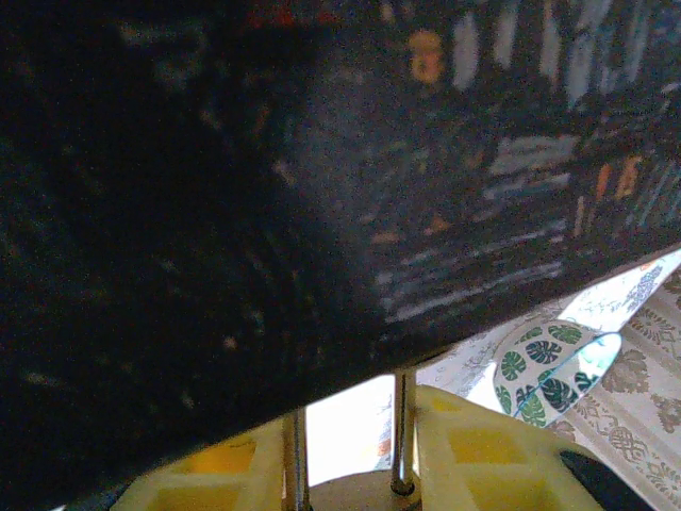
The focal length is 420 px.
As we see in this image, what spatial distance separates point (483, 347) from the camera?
0.349 meters

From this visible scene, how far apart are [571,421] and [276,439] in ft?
2.118

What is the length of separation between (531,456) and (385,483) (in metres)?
0.030

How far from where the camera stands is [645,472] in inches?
20.28

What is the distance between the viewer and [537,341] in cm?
32.6

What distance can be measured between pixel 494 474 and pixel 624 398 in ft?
2.023

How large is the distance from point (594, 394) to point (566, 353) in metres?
0.347

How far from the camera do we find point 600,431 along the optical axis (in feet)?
1.829

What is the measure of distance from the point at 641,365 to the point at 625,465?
0.428 ft

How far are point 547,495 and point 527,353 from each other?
11.50 inches

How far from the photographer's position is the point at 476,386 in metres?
0.392

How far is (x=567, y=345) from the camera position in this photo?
30.8cm

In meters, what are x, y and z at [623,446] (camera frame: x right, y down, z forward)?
(0.364, 0.248, 0.535)

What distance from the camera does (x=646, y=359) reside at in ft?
1.748

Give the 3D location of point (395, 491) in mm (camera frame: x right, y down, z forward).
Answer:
(10, 45, 79)

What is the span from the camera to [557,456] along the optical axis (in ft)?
0.208

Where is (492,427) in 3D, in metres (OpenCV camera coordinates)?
(0.026, 0.030, 0.073)

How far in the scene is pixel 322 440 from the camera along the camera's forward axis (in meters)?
0.306
